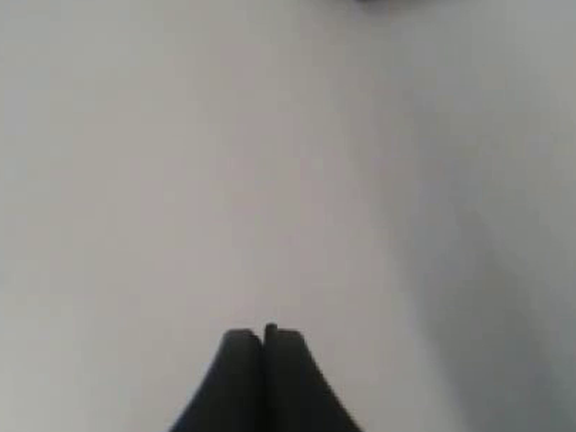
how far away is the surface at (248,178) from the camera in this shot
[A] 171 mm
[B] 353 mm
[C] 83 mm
[B]
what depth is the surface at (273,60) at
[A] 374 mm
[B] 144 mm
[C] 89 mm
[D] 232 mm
[A]
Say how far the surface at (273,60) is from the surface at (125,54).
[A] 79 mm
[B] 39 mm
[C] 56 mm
[A]
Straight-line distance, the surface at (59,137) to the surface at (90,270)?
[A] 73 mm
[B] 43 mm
[A]
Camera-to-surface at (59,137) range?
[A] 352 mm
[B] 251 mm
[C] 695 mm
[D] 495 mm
[A]
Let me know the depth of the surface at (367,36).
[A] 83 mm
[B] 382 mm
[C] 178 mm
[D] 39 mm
[B]
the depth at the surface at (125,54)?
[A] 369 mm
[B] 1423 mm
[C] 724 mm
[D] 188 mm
[A]
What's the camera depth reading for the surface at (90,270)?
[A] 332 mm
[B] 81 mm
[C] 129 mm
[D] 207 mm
[A]
